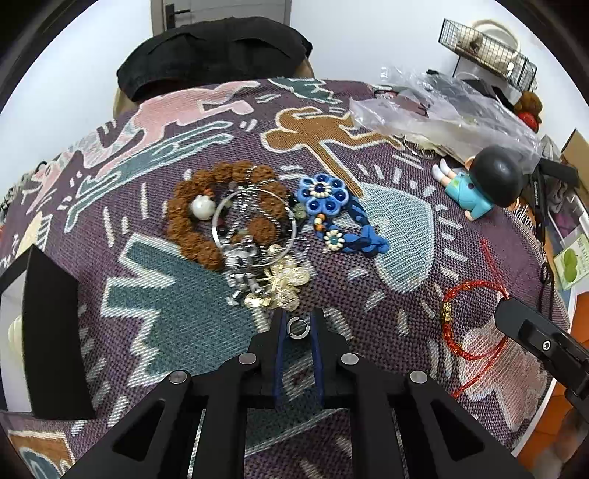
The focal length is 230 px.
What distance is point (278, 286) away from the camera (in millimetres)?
133

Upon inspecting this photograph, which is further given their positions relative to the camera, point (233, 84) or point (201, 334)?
point (233, 84)

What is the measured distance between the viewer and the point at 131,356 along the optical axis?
0.10 meters

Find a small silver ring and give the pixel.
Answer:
(296,328)

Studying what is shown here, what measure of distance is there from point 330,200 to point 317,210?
0.01 meters

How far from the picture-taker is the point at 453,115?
16.9cm

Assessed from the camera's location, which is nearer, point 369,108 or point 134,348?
point 134,348

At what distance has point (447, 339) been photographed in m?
0.12

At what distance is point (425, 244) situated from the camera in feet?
0.54

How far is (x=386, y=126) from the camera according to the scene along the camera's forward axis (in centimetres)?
20.6

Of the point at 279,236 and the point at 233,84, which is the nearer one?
the point at 279,236

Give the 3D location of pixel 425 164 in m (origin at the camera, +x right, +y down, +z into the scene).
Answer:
(0.157, -0.112, 0.228)

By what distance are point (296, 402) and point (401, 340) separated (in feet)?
0.24

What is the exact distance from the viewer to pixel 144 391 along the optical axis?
95 mm

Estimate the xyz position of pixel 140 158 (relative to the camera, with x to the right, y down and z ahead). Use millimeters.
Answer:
(-183, -115, 201)

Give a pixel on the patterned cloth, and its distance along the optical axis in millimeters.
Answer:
(405,221), 174 millimeters

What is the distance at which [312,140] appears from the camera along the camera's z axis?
8.85 inches

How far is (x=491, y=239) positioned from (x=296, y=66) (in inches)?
20.37

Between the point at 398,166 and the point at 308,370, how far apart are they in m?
0.22
